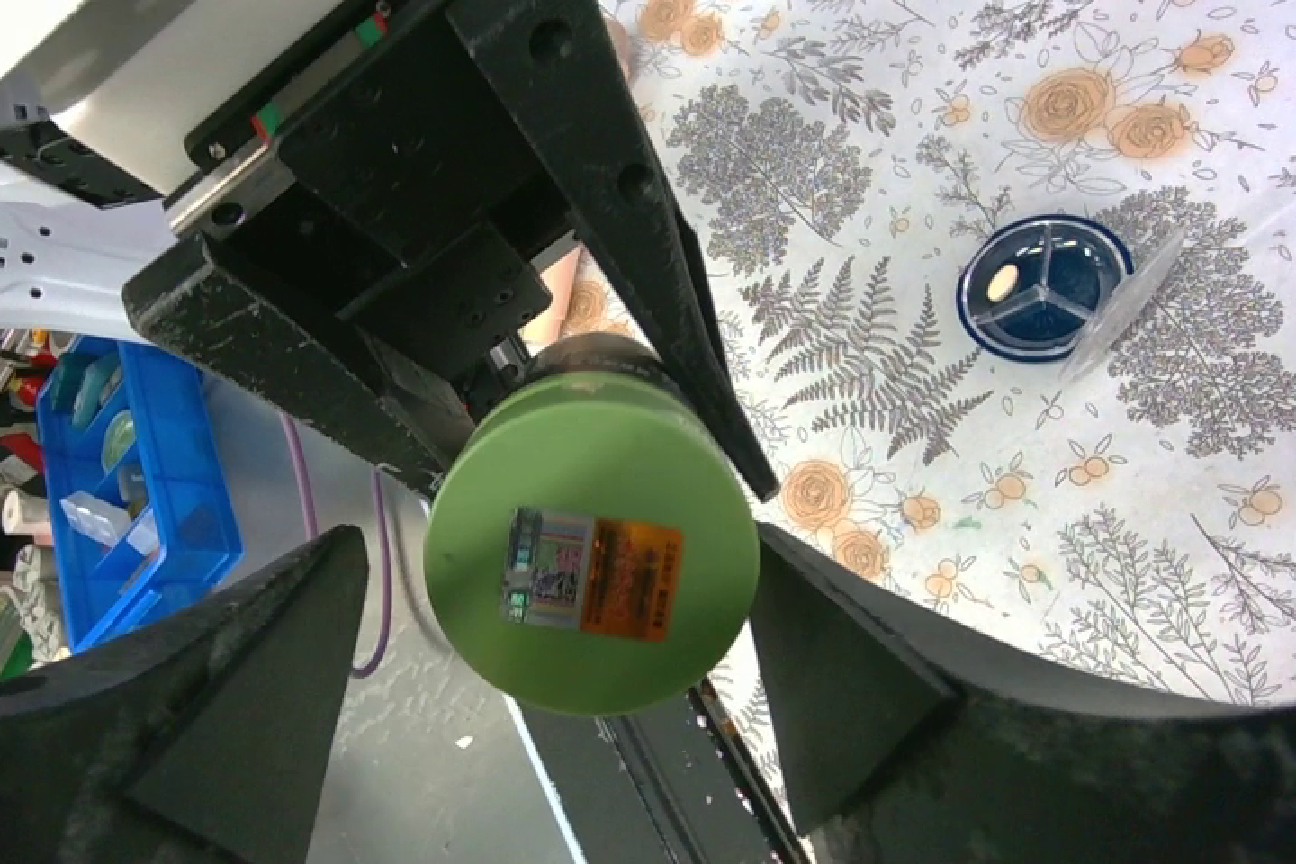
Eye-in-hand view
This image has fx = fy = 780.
For my lab report, what is the width of the dark-blue jar? In cm, please.
6.2 centimeters.

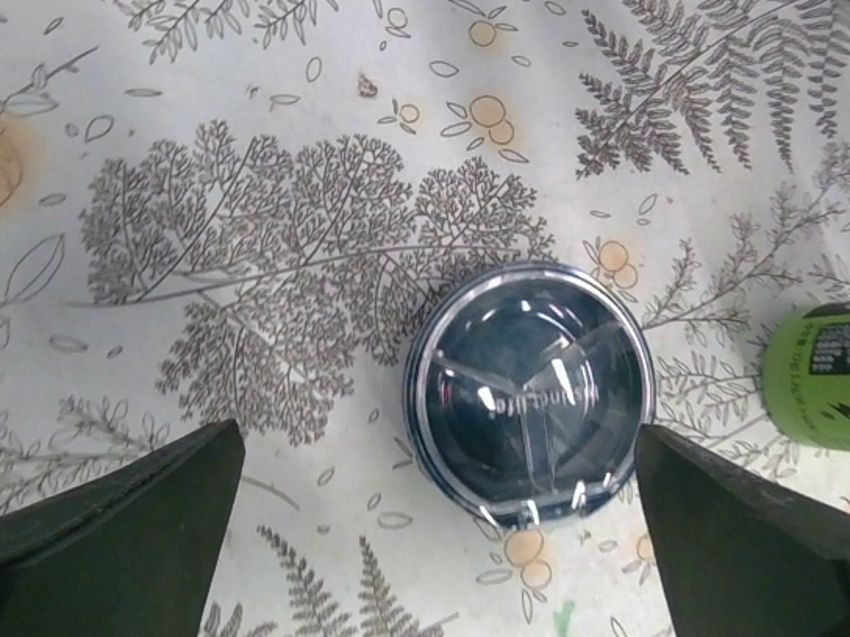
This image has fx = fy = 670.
For my lab report, what is the width of the jar? In cm, please.
7.5 centimeters.

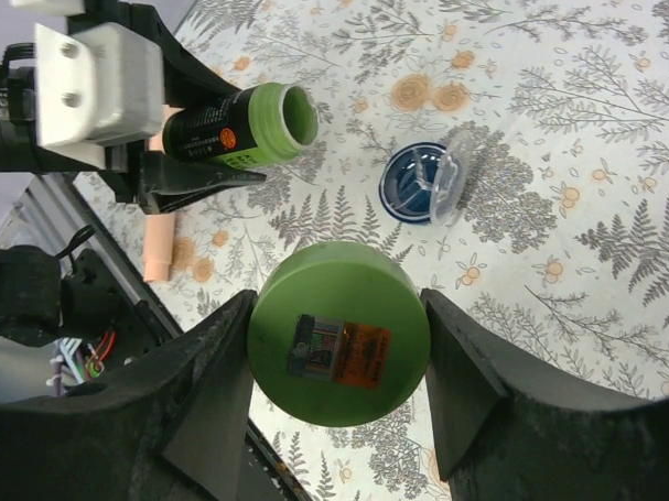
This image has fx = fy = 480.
For my lab report, what is the width of the round green plastic cap? In cm, please.
4.6 centimeters.

